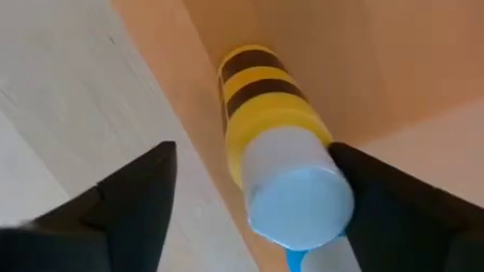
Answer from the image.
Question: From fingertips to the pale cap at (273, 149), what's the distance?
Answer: The gap from the gripper tips to the pale cap at (273, 149) is around 1.9 centimetres.

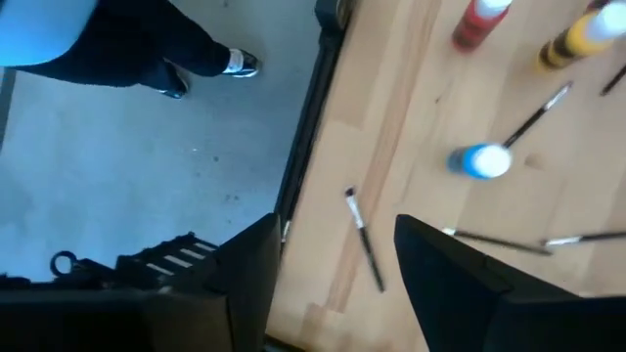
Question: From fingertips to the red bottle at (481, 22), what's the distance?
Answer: The gap from the gripper tips to the red bottle at (481, 22) is around 28.6 centimetres.

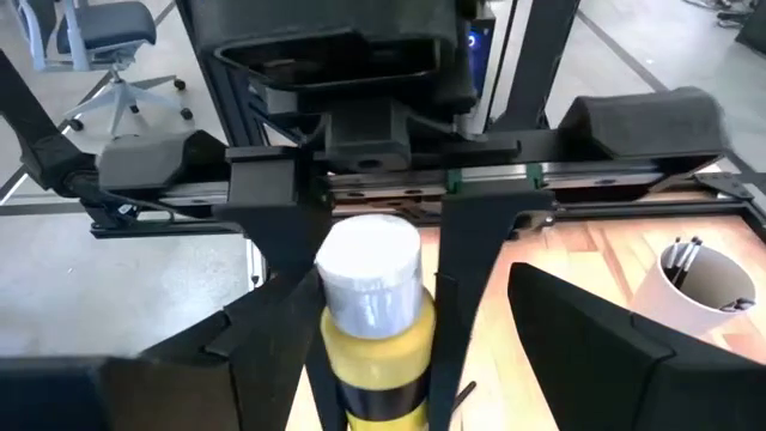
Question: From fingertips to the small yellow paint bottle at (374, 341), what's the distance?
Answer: The gap from the gripper tips to the small yellow paint bottle at (374, 341) is around 2.1 centimetres.

